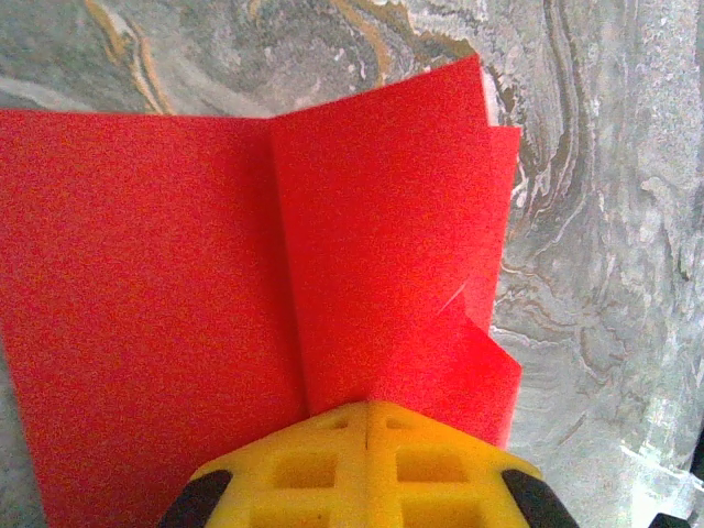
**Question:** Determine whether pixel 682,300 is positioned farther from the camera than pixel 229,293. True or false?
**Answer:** true

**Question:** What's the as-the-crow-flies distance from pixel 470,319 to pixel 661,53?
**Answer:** 12.3 centimetres

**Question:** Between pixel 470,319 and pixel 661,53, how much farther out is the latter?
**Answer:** 3.9 centimetres

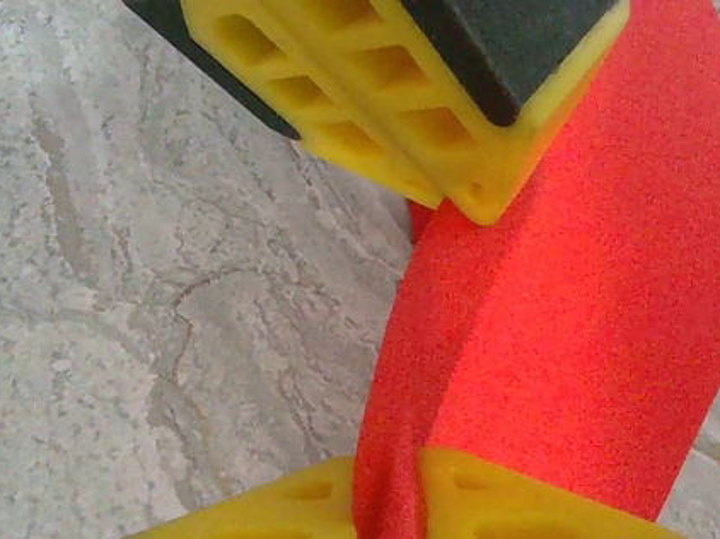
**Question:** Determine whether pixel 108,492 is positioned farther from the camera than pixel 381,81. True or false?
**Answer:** true

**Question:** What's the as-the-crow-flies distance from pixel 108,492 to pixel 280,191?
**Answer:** 7.8 centimetres

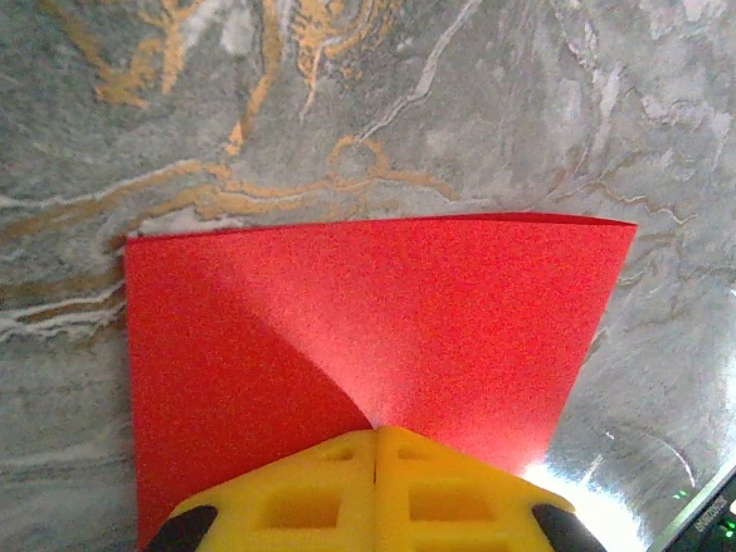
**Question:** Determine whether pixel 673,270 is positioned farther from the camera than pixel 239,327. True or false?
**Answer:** true

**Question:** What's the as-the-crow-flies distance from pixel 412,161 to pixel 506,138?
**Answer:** 2.1 centimetres

